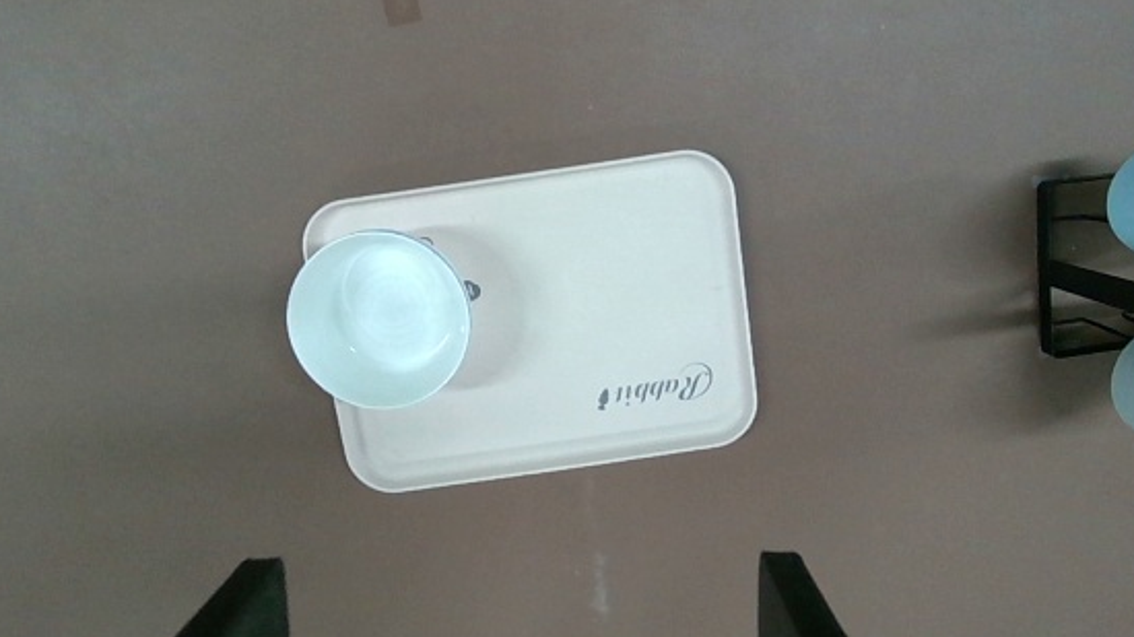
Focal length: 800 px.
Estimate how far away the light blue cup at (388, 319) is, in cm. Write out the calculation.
Actual size ≈ 11.9 cm
Opposite edges: (287, 319), (469, 319)
Size in the image = 469 - 287 = 182 px
Depth = focal length * actual size / size in the image = 800 * 11.9 / 182 = 52.3 cm
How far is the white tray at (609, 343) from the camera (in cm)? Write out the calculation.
Actual size ≈ 22.0 cm
Opposite edges: (512, 177), (555, 469)
Size in the image = sqrt((555 - 512)^2 + (469 - 177)^2) = 295 px
Depth = focal length * actual size / size in the image = 800 * 22.0 / 295 = 59.7 cm
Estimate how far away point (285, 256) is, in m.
0.574
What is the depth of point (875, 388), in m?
0.599
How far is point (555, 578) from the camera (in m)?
0.621
